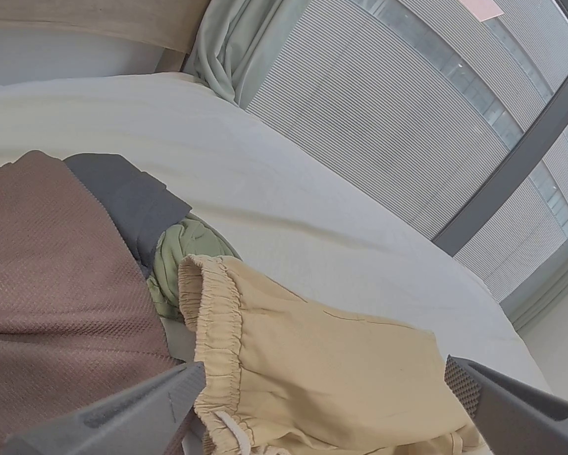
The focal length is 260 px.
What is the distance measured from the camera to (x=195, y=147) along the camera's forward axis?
1.639 feet

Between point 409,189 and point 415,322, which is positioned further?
point 409,189

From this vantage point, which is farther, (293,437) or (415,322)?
(415,322)

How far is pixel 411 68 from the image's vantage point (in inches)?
37.98

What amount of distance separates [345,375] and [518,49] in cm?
164.7

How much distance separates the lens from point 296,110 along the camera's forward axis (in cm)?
111.5

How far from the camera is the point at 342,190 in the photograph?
0.925 m

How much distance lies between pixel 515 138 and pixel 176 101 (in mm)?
1617

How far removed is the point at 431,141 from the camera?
3.651 feet

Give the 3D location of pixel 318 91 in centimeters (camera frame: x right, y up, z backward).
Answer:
(14.0, 60.8, -106.6)

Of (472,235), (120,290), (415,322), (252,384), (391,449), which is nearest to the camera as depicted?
(252,384)

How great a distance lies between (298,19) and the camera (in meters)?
0.856

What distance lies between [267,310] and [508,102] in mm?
1574

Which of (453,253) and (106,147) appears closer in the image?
(106,147)

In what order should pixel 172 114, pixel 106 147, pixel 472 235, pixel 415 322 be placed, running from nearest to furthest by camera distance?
pixel 106 147
pixel 415 322
pixel 172 114
pixel 472 235

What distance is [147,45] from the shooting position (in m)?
0.688

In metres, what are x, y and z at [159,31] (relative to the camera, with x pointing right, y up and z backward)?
(-0.416, 0.618, -0.672)

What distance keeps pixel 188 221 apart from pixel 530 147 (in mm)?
1625

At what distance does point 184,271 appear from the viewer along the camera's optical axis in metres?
0.197

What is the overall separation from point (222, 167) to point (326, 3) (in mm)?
954

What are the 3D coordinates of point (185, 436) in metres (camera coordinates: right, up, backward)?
(-0.068, -0.133, -0.133)

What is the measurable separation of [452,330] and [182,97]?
3.200 feet

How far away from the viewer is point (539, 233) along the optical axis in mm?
1148
